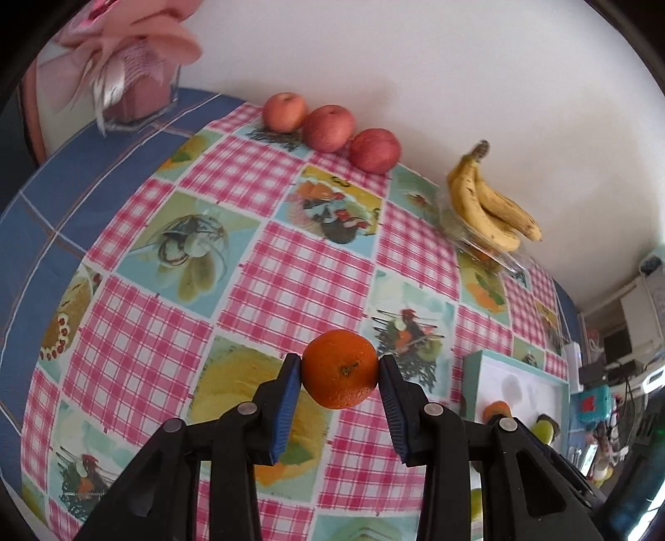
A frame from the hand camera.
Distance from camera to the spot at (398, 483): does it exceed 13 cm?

yes

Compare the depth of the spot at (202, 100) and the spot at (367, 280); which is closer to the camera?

spot at (367, 280)

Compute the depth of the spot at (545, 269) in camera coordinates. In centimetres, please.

48.9

